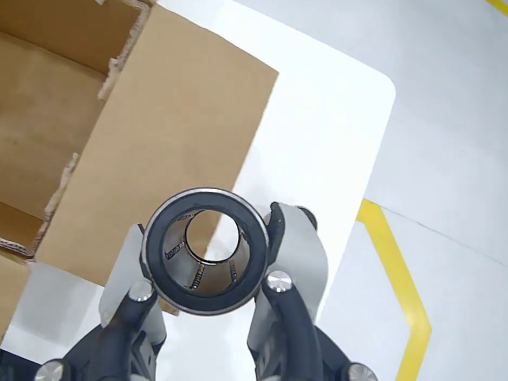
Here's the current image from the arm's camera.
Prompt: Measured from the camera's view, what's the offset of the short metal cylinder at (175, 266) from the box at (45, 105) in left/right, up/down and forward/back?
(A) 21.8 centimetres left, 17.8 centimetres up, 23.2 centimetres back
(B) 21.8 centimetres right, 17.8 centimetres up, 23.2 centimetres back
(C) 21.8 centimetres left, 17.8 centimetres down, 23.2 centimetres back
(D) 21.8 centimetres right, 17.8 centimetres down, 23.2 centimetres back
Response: D

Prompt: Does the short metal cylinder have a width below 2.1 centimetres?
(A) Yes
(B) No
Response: B

